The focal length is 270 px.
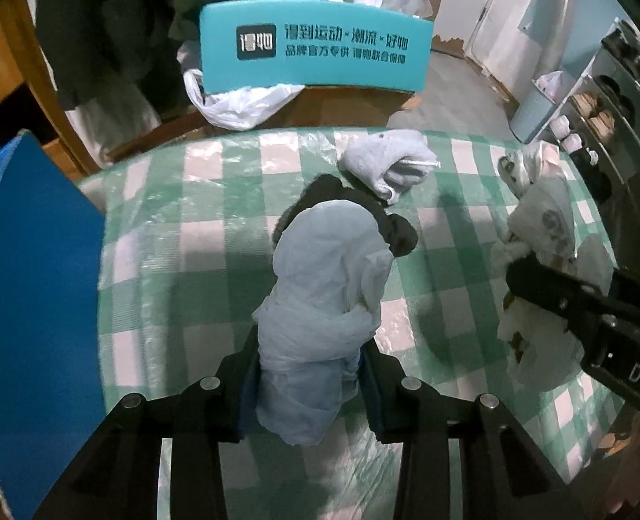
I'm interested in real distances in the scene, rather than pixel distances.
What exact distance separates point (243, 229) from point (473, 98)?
4.451 feet

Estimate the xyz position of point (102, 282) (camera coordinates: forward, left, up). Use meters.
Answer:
(0.149, 0.157, -0.016)

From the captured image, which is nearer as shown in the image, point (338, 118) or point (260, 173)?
point (260, 173)

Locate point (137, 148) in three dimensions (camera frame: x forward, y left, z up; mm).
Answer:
(510, 447, 279)

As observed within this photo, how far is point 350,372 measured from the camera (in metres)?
0.091

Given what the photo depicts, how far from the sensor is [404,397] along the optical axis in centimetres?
7.2

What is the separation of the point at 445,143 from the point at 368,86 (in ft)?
0.656

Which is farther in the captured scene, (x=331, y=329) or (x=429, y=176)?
(x=429, y=176)

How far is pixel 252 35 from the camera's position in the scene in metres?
0.247

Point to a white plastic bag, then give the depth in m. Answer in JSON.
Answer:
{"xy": [239, 102], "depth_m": 0.306}

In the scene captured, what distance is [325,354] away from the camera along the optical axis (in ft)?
0.262

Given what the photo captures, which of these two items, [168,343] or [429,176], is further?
[429,176]

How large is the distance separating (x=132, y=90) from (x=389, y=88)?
0.580 metres

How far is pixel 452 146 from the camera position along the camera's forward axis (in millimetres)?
224

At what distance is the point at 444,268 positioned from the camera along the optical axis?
19.7cm

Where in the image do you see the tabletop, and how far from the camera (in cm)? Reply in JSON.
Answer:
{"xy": [205, 247], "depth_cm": 16.3}

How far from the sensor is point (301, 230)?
83 millimetres

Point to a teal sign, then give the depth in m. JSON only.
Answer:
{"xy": [314, 45], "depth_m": 0.277}

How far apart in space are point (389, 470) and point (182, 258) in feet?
0.641

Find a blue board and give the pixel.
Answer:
(37, 309)

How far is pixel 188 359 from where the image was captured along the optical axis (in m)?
0.136
